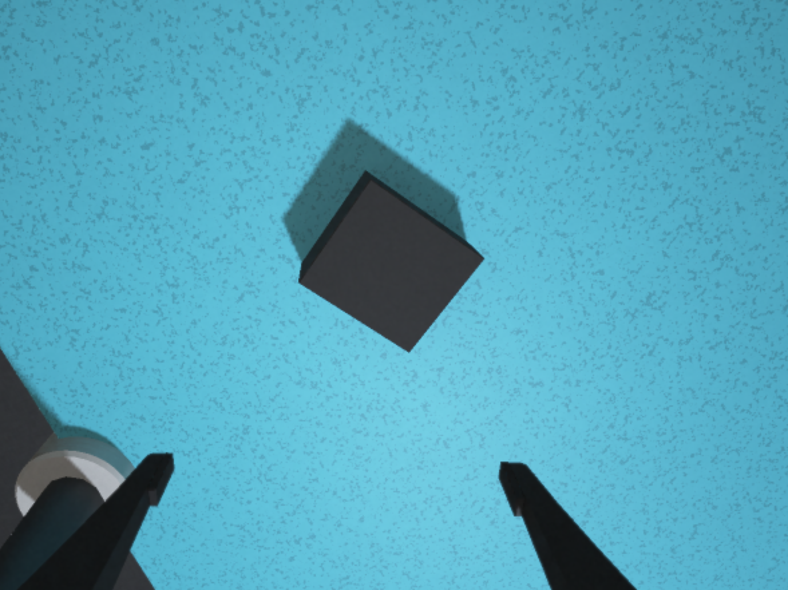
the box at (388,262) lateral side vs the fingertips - Right.
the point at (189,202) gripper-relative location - Left 10 cm / up 3 cm / forward 21 cm.
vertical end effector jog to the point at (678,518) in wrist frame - Down 23 cm.
